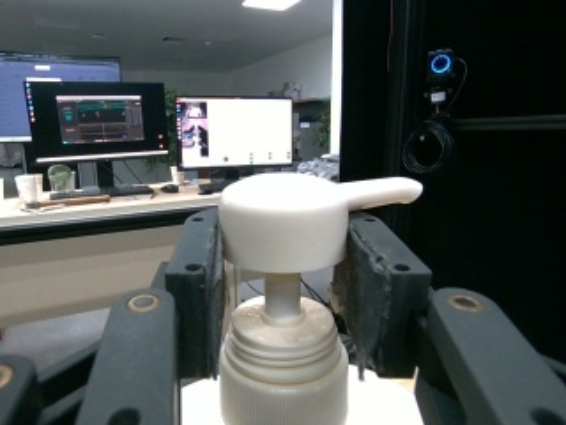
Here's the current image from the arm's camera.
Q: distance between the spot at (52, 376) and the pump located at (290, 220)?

51 mm

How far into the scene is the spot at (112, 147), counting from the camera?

1685 mm

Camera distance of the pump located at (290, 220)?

81 mm

